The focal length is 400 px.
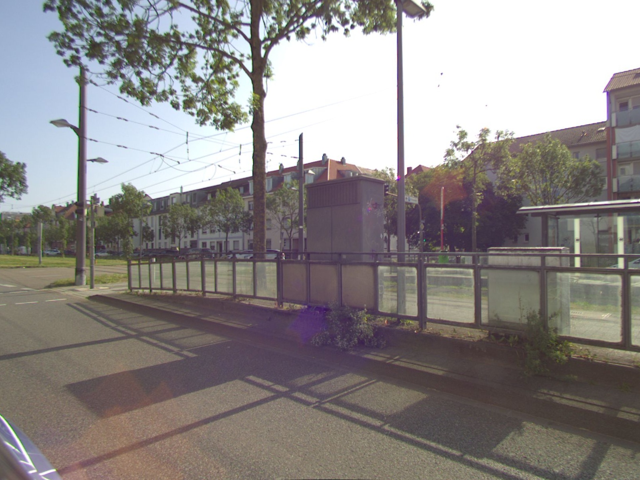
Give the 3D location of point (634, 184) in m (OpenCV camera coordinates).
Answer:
(24.90, -4.27, 30.85)

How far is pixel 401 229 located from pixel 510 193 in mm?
26413

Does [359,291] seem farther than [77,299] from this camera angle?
No

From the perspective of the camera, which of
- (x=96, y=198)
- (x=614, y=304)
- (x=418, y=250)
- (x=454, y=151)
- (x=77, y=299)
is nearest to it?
(x=614, y=304)

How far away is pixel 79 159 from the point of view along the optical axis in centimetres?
1608

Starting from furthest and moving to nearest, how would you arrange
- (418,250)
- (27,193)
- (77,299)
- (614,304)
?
(27,193) → (77,299) → (418,250) → (614,304)

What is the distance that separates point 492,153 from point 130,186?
39.2m

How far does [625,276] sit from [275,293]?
497 centimetres

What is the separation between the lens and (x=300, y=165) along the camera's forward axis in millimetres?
61417

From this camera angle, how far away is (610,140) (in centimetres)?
3220

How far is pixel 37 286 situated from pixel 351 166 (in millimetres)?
49491

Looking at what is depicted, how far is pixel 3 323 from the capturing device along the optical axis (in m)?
8.19

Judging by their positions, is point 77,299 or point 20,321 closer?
point 20,321

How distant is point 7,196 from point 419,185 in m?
38.6

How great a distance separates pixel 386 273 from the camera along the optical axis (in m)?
5.53

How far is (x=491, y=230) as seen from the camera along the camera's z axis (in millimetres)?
38786

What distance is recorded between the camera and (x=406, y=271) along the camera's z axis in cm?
530

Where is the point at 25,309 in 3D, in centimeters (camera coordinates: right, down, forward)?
(-737, 169, 1023)

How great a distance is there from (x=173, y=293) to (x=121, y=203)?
36640 millimetres

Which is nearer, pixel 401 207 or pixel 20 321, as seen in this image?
pixel 401 207

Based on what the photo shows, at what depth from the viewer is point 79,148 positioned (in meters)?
16.1

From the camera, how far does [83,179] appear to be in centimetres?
1611

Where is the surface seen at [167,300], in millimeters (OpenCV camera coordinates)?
(-3646, 1403, 9720)
